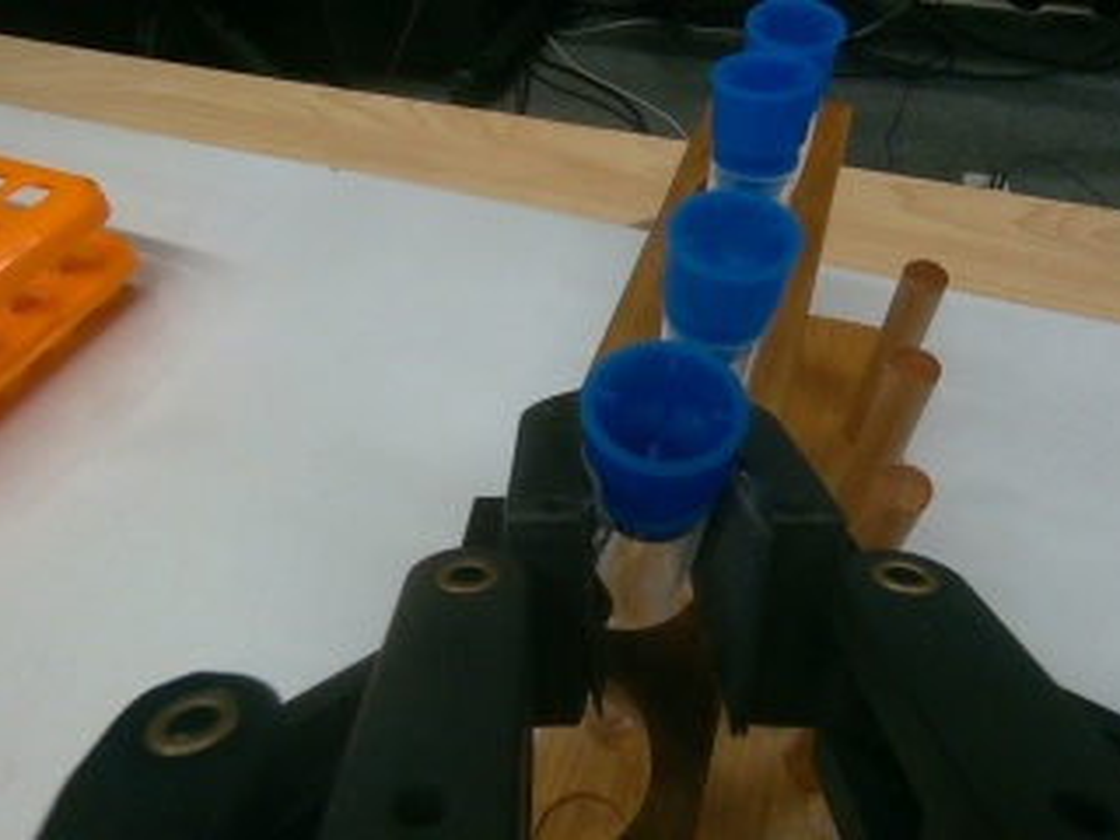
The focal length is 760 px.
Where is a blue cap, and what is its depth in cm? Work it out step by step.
Pixel: (673, 390)
Endpoints: (665, 344), (665, 537)
Size in pixels = 537 − 344 = 193 px
True size ≈ 2.2 cm
Distance = focal length × true size / size in pixels = 760 × 2.2 / 193 = 8.7 cm
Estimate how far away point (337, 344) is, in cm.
26.7
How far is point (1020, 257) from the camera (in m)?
0.30
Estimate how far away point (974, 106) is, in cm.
147.4
